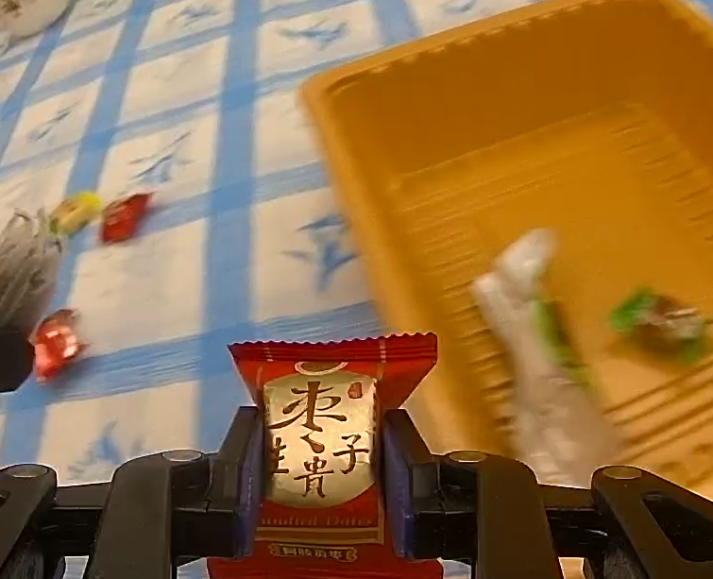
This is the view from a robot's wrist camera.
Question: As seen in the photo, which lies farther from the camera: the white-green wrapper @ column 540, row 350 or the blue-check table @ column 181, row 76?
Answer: The blue-check table.

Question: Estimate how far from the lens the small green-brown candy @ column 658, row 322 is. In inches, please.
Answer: 10.7 inches.

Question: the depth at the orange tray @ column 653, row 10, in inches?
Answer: 13.6 inches.

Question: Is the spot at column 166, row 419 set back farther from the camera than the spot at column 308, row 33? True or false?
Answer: False.

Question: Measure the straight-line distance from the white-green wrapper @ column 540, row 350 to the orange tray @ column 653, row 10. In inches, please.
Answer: 8.3 inches.

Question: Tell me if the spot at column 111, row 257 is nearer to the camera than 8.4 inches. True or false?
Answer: False.

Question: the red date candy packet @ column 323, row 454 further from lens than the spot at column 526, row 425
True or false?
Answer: False.

